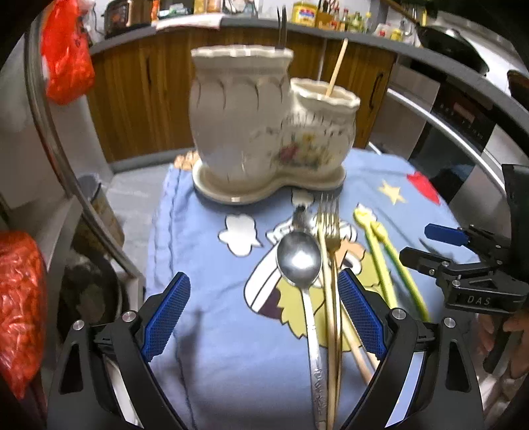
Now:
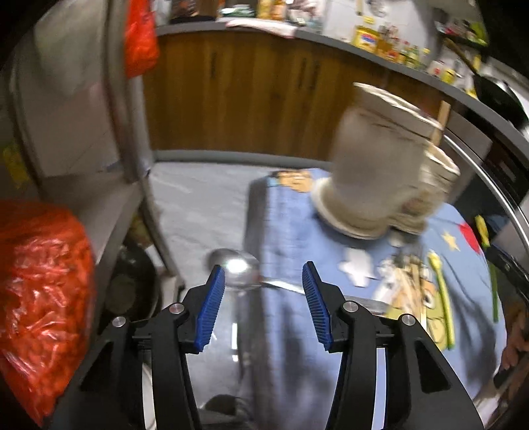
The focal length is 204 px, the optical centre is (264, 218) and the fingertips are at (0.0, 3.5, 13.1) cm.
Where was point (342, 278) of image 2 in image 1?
[218, 249]
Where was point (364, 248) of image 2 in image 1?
[250, 214]
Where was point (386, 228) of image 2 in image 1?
[273, 187]
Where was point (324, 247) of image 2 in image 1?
[202, 220]
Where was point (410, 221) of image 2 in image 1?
[310, 174]
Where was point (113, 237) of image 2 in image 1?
[59, 247]
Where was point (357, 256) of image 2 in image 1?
[240, 223]
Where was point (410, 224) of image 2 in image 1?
[312, 178]
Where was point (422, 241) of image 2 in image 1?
[344, 197]
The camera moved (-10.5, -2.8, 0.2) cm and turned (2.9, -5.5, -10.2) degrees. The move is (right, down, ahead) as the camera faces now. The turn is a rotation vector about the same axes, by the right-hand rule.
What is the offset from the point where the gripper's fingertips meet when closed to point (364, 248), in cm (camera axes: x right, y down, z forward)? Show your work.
In image 1: (250, 214)
Lens distortion: too large to triangulate
Depth by eye ≈ 20.7 cm
Right of the camera ≈ 11.1 cm
Down from the camera ≈ 3.4 cm
Offset = (right, down, depth) − fingertips = (11.1, 3.4, 20.7) − (0.0, 3.5, 13.1) = (11.1, -0.1, 7.6) cm
Between the fingers? no
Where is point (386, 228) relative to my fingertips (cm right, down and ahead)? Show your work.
In image 1: (273, 187)
Lens distortion: too large to triangulate
Depth by eye ≈ 20.8 cm
Right of the camera ≈ 14.1 cm
Down from the camera ≈ 1.1 cm
Offset = (right, down, depth) − fingertips = (14.1, 1.1, 20.8) − (0.0, 3.5, 13.1) = (14.1, -2.4, 7.7) cm
Between the fingers? no
